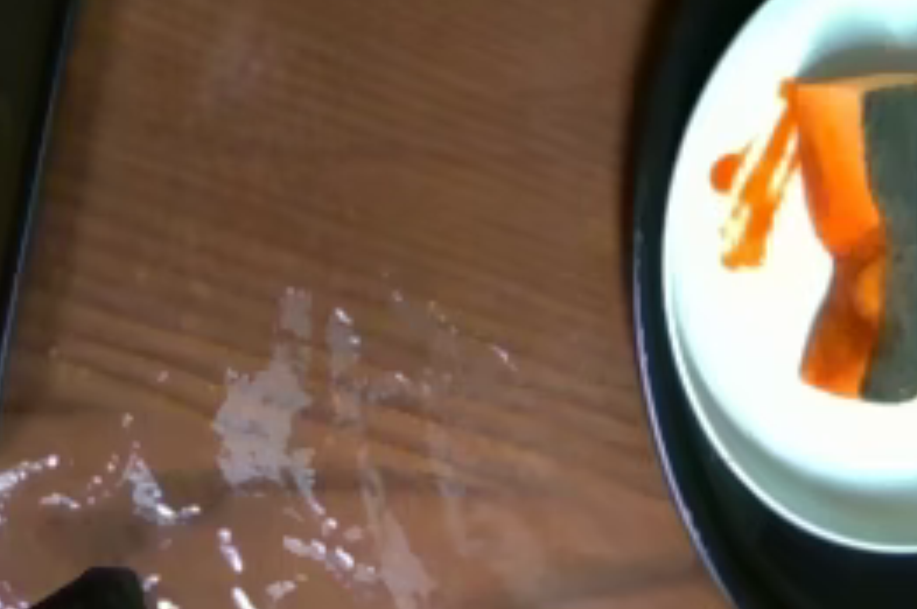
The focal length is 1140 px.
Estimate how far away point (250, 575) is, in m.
0.298
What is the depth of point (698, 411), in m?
0.312
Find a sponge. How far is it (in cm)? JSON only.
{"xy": [901, 131], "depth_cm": 30.2}
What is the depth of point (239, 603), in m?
0.297
